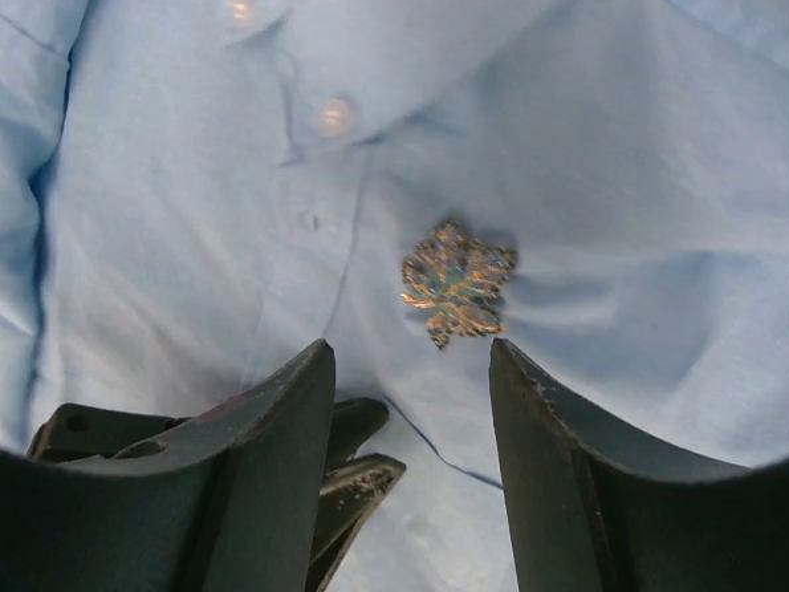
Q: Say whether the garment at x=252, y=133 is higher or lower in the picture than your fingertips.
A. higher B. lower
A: A. higher
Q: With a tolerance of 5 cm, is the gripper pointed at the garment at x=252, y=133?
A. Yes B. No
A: B. No
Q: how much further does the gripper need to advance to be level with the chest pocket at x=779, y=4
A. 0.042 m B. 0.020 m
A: A. 0.042 m
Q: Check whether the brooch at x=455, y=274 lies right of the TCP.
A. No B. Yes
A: B. Yes
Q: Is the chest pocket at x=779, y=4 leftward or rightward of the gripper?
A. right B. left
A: A. right
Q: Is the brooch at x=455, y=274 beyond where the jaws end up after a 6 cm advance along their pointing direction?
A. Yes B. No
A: B. No
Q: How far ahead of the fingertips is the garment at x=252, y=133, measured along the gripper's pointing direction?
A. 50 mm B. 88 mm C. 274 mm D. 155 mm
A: B. 88 mm
